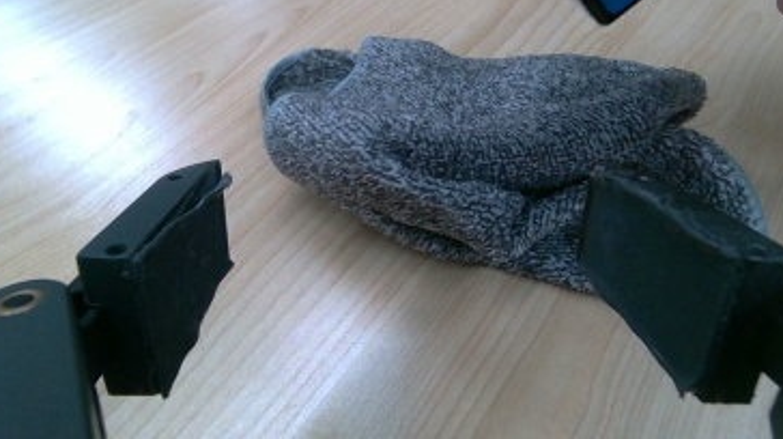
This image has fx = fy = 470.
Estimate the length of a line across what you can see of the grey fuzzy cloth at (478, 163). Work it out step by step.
Real size ≈ 16.1 cm
Endpoints: (267, 144), (751, 188)
Apparent size = sqrt((751 - 267)^2 + (188 - 144)^2) = 486 px
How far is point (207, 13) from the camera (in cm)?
30.6
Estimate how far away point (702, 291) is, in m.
0.069
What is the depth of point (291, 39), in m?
0.279
